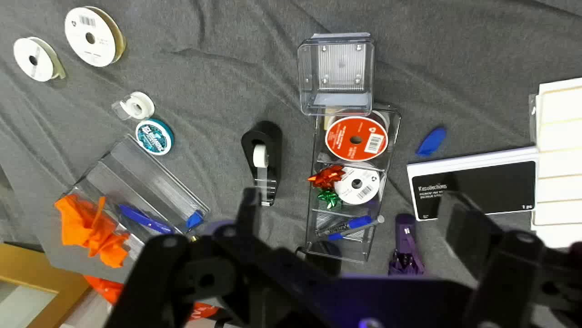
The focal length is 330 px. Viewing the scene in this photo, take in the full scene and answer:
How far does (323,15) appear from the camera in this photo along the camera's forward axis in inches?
19.66

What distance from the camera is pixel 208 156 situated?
694 millimetres

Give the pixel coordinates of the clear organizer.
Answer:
(324, 217)

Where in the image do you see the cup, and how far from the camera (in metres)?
[323,257], 0.718 metres

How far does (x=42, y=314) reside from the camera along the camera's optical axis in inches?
79.67

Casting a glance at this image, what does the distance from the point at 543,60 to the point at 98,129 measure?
0.811 metres

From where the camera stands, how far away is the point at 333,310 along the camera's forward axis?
0.239 feet

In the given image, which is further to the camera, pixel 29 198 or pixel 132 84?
pixel 29 198

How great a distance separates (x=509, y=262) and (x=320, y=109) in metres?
0.448

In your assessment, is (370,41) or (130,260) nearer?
(370,41)

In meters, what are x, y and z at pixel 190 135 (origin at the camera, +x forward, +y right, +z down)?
(0.675, -0.202, -0.061)

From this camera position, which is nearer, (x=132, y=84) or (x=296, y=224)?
(x=132, y=84)

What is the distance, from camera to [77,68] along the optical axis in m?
0.647

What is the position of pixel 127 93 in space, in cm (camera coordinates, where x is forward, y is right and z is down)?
(65.2, -31.9, -14.1)

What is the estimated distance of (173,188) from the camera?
0.753 m

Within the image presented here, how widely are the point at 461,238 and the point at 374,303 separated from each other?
0.268 ft

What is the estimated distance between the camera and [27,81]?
69.1cm

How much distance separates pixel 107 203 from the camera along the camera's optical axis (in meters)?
0.766

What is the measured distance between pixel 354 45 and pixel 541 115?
0.301 metres
